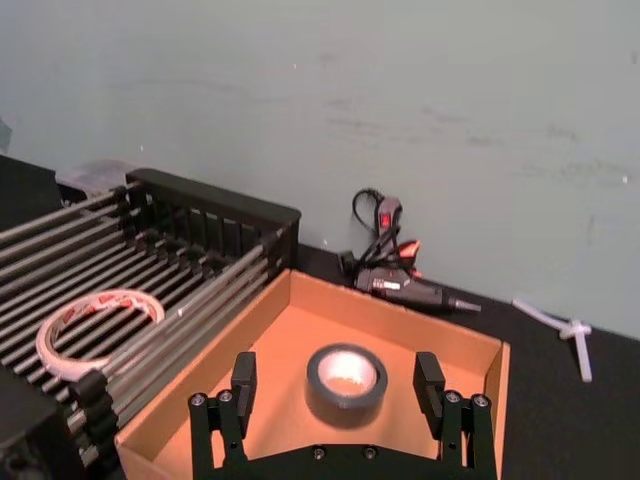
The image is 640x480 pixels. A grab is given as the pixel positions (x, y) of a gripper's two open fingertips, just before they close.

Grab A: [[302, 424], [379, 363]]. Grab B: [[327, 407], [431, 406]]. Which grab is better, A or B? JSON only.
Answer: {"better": "A", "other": "finger_hits_object"}

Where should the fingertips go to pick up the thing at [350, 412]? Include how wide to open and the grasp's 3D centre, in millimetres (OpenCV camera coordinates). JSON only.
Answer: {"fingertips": [[292, 382], [397, 400]], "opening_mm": 80, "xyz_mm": [17, 110, 297]}

